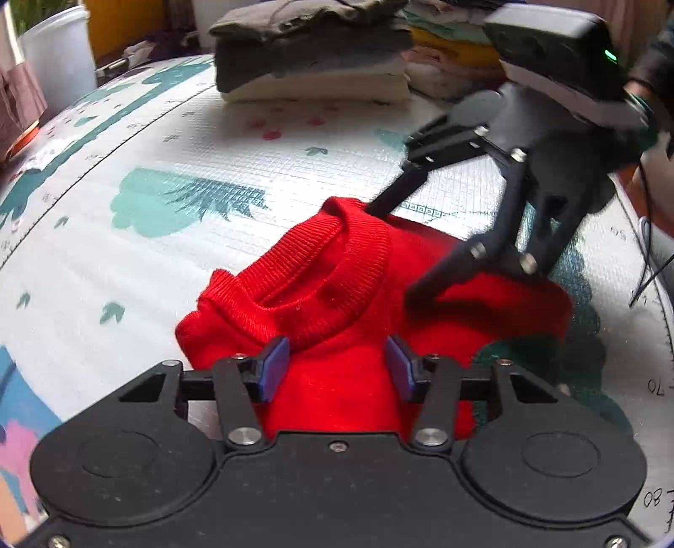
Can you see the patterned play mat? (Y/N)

Y

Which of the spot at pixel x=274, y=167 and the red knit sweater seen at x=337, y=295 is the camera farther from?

the spot at pixel x=274, y=167

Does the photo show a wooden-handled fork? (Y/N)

N

